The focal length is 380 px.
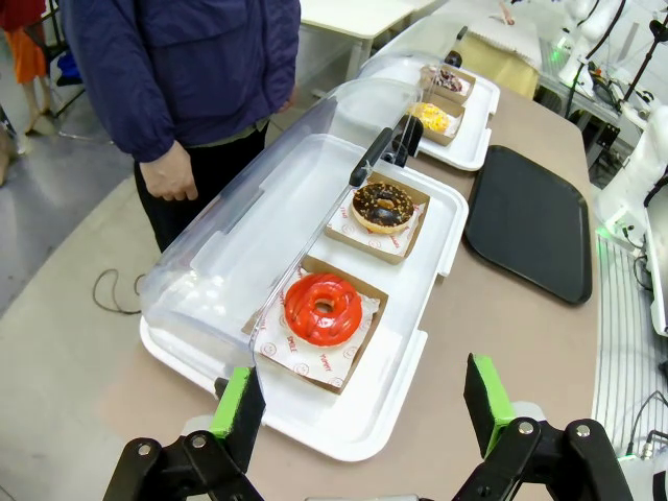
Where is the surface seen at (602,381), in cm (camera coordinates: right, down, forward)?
(55.4, 25.8, 61.0)

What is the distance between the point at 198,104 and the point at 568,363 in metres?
0.71

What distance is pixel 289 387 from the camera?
405 mm

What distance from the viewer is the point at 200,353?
40.4cm

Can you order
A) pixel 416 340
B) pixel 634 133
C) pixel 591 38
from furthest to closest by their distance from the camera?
pixel 634 133, pixel 591 38, pixel 416 340

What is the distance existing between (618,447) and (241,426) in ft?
2.57

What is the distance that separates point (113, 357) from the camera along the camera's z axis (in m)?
1.21

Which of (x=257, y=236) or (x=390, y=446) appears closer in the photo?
(x=390, y=446)

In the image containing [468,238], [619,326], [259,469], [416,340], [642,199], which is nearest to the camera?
[259,469]

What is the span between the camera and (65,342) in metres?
1.19

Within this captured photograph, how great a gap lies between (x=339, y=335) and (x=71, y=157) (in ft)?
6.89

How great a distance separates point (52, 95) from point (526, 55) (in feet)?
8.53

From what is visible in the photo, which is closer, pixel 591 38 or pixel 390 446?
pixel 390 446

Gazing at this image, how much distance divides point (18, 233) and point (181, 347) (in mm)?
1732

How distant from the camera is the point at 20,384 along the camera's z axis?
1.05m

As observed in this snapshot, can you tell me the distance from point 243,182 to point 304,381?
27.7 cm

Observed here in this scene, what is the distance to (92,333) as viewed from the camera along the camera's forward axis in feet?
4.07

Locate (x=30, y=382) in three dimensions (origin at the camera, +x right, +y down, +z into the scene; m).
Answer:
(-1.174, 0.489, 1.067)

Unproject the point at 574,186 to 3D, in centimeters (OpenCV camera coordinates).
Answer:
(55.8, -16.2, 74.5)

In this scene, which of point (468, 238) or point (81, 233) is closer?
point (468, 238)

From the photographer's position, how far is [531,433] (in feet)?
0.28

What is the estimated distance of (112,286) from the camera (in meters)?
1.36

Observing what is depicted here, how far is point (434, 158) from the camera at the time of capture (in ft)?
2.27
